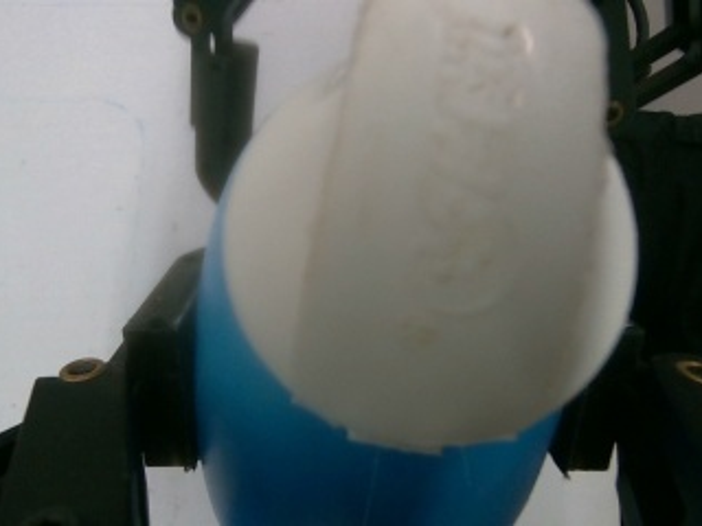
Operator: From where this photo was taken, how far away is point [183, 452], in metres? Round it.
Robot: Estimated at 0.08 metres.
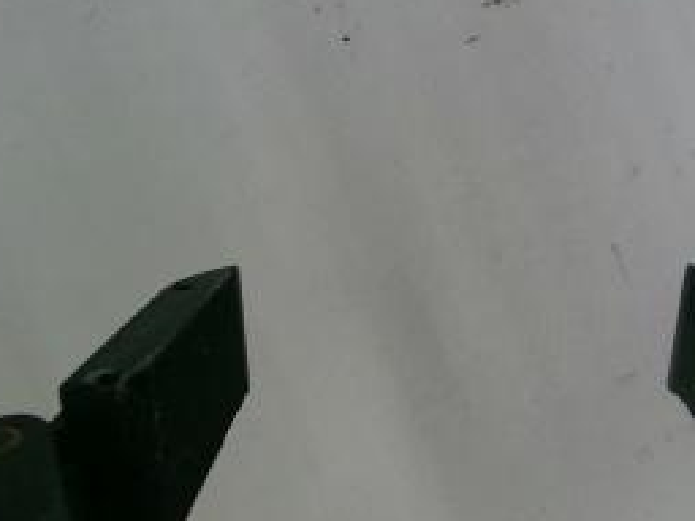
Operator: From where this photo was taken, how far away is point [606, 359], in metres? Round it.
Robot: Estimated at 0.19 metres.
